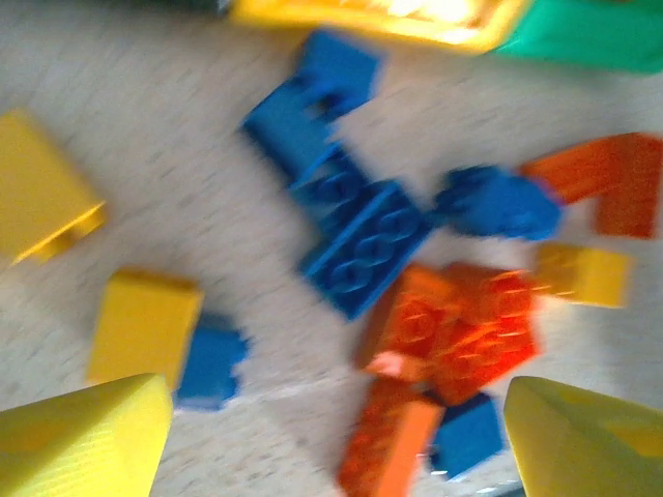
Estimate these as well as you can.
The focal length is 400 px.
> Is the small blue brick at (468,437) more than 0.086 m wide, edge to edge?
No.
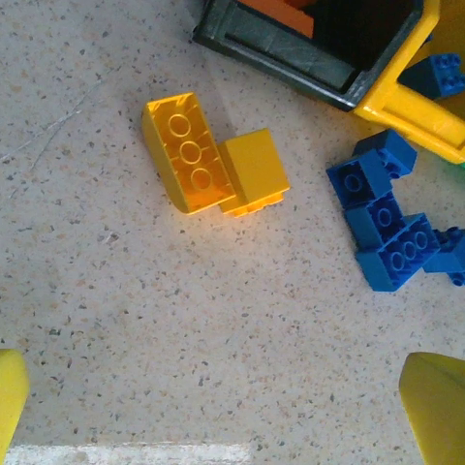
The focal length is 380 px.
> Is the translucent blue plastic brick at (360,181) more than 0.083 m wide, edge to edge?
No.
